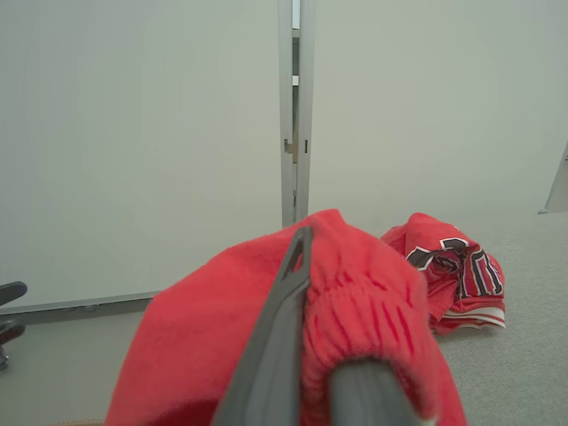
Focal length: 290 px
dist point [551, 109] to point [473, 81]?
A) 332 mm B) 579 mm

A) 332 mm

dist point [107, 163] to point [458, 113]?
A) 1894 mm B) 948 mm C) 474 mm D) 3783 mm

B) 948 mm

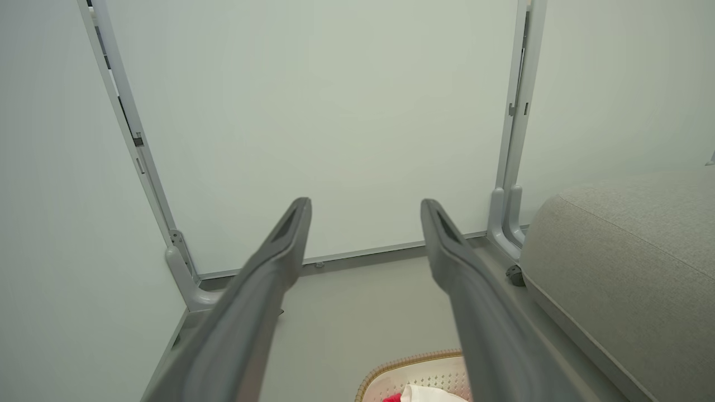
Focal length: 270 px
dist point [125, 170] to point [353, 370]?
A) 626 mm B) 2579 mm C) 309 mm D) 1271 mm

A) 626 mm

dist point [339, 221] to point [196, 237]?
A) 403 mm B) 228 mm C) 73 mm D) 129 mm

A) 403 mm

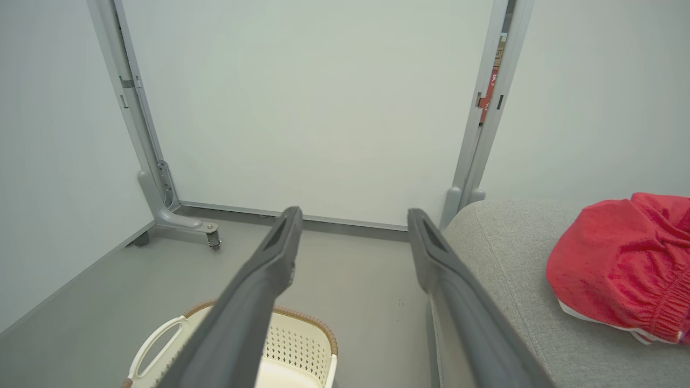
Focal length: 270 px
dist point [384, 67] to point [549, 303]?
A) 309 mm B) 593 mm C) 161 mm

B) 593 mm

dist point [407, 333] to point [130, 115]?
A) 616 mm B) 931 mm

B) 931 mm

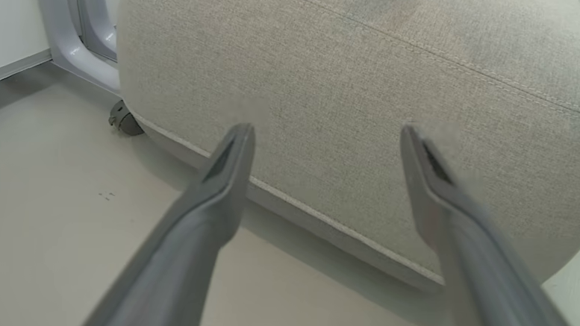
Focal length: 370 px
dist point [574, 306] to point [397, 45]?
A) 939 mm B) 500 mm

B) 500 mm

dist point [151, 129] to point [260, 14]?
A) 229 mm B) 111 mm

A) 229 mm

